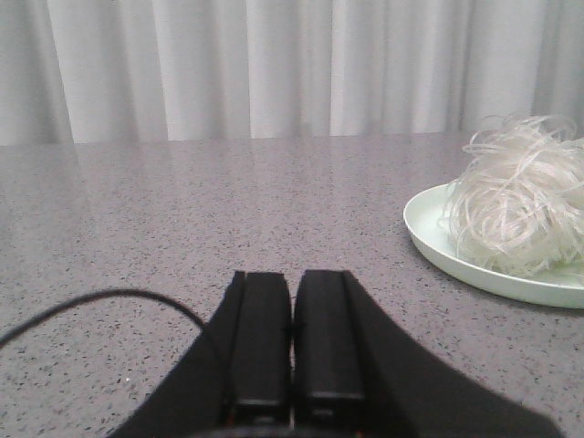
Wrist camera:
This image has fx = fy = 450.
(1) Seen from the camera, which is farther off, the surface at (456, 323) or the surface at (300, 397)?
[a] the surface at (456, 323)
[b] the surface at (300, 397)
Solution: a
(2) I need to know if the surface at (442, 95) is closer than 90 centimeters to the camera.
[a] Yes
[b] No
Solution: a
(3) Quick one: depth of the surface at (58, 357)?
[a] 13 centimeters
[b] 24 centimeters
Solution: b
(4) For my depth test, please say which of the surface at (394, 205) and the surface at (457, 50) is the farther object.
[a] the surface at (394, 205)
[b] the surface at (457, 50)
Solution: b
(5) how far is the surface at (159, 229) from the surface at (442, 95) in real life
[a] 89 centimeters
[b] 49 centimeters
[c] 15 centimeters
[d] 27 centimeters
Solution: b
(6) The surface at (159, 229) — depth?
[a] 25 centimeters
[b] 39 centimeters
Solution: b
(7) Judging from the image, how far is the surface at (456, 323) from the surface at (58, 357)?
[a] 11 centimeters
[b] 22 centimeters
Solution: b
